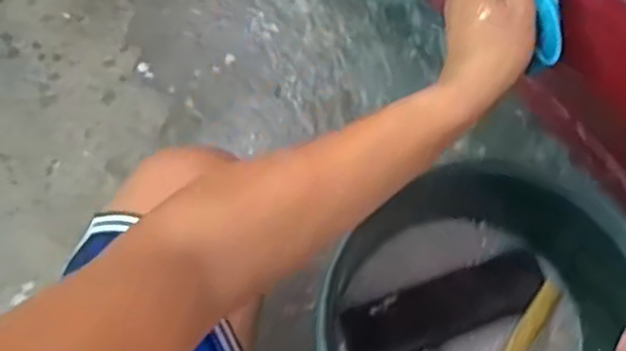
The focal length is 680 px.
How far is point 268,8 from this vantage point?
1.07 metres

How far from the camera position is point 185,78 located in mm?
1022

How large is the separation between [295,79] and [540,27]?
1.751 feet

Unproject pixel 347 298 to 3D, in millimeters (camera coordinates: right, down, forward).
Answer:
(38, 137, 753)

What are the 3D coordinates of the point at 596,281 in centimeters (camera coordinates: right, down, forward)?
(35.6, 13.3, 83.6)

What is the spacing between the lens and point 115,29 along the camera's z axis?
106.5cm

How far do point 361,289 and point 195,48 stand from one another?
500 mm

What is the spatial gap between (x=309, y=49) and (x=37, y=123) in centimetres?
41.0

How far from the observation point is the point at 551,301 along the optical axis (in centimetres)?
74.4

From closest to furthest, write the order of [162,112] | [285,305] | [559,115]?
[559,115]
[285,305]
[162,112]

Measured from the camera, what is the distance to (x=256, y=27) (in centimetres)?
105.0

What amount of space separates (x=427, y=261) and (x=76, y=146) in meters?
0.53

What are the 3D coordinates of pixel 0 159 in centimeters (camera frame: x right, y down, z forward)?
(-43.8, -2.2, 98.1)

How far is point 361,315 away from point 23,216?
51.7 centimetres

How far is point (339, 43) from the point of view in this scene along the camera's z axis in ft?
3.42

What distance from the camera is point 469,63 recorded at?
1.628ft

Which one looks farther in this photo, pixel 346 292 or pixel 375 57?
pixel 375 57

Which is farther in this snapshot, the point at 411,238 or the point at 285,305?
the point at 285,305

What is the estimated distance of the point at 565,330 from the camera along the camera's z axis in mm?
735

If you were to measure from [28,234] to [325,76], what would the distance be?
0.48m

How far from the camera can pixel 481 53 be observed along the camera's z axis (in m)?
0.50

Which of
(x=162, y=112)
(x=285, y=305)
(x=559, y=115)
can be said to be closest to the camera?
(x=559, y=115)
